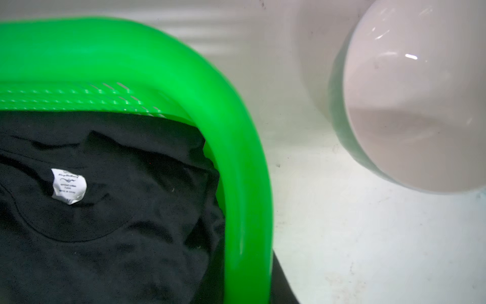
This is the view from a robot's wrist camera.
Operator: Report the dish seen at x=421, y=105's offset above or below the gripper's aim line in the tool frame. Report lengths in millimetres.
Robot: up: 57 mm
Operator: Figure out whether the dish seen at x=421, y=105 lies left or right of the hand.
Robot: right
Operator: How far forward along the approach axis does the dish seen at x=421, y=105 sit relative to the gripper's fingertips, in millimetres?
Robot: 78 mm
Operator: Robot, how far forward along the gripper's pointing direction is the black folded t-shirt seen at x=105, y=237 from your fingertips, in millimetres?
Robot: 30 mm
Operator: how far left-right is the black folded t-shirt seen at x=105, y=237 relative to the hand
Report lengths in millimetres.
Robot: left: 112 mm
